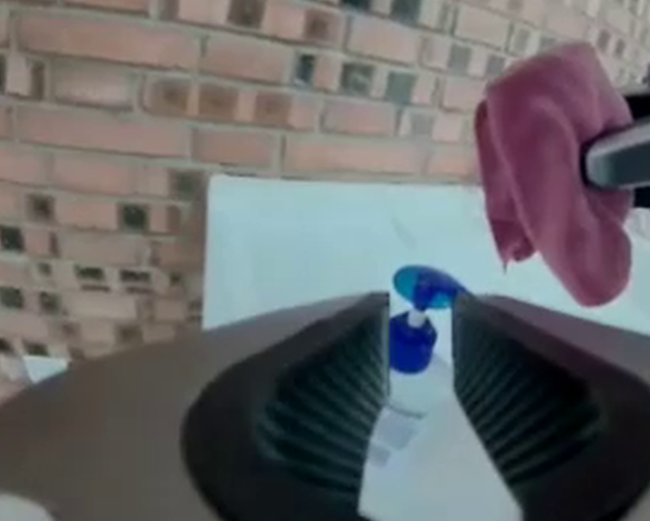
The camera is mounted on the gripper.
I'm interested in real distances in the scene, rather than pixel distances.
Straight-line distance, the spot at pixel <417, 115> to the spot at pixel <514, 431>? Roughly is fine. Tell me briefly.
~53 cm

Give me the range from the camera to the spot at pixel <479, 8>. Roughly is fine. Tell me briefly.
43 cm, roughly.

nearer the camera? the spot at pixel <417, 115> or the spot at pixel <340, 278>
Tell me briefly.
The closer one is the spot at pixel <340, 278>.

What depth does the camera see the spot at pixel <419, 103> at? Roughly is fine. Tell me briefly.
That's 52 cm.

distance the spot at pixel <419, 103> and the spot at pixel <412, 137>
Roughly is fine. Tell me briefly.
approx 6 cm

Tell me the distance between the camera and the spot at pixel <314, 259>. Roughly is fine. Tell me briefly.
47 cm or so.

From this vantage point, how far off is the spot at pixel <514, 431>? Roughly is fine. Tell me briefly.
About 9 cm.

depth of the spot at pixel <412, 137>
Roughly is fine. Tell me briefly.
Approximately 55 cm.

